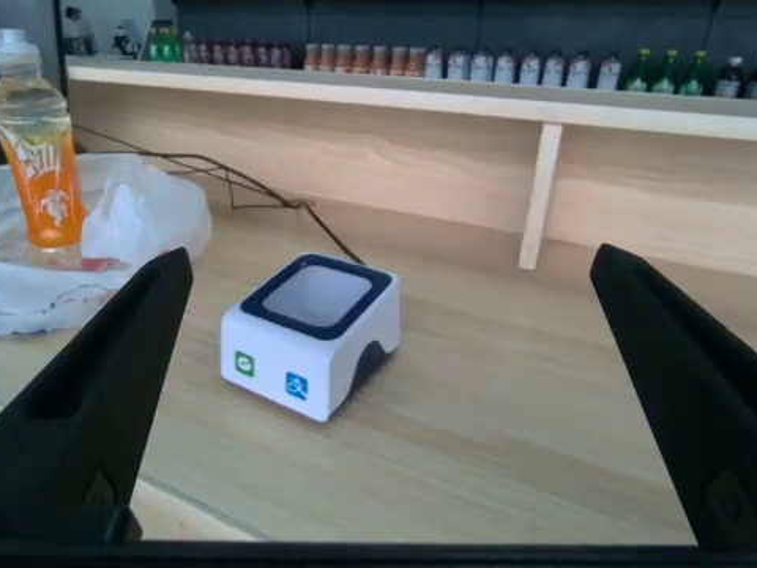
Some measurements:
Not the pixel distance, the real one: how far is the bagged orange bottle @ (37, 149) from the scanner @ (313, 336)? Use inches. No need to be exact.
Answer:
15
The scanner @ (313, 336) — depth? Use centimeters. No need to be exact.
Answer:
33
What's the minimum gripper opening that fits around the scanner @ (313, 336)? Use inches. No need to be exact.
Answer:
4
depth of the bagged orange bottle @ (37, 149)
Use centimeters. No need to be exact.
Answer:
51
